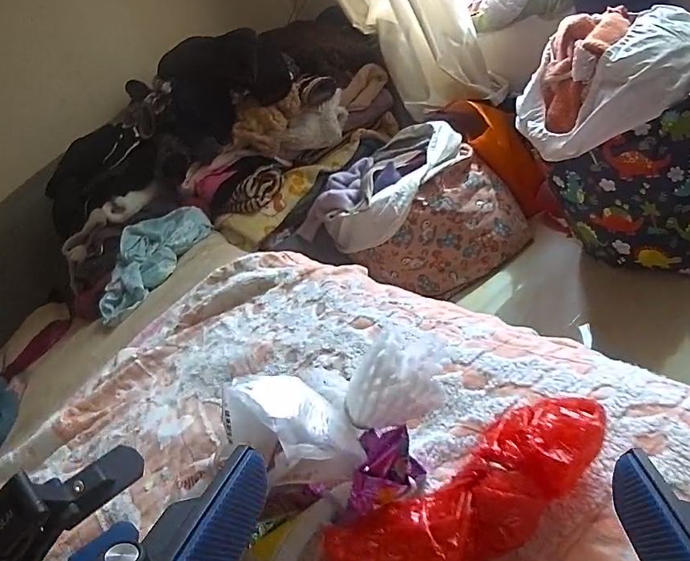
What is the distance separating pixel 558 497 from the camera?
20.2 centimetres

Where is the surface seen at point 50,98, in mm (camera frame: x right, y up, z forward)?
(-1495, 904, 1994)

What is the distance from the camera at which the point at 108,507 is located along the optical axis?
0.42 metres

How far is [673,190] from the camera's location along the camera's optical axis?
0.84 metres

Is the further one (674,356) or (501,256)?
(501,256)

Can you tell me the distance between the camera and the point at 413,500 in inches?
9.35

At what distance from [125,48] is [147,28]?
0.15 m

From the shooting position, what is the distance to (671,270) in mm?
1011

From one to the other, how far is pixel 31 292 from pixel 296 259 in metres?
1.73

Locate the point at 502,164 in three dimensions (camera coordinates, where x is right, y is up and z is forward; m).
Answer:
(0.481, 0.372, 1.463)

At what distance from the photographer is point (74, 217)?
65.46 inches

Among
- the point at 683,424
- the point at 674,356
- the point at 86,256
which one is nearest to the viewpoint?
the point at 683,424

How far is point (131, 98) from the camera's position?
2029 millimetres

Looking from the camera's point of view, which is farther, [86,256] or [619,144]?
[86,256]

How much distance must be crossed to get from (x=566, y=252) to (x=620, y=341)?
1.436 feet

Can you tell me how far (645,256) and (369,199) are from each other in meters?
0.72

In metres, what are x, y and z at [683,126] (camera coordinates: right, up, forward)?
(0.641, 0.325, 0.764)

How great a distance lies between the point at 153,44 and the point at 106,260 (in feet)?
4.34

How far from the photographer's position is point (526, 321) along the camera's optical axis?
3.802ft

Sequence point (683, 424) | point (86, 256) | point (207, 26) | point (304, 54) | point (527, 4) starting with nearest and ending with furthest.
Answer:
point (683, 424)
point (527, 4)
point (86, 256)
point (304, 54)
point (207, 26)

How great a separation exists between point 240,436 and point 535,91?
1.07m

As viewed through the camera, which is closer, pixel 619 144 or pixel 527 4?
pixel 619 144

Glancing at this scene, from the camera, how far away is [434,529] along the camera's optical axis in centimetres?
20.7
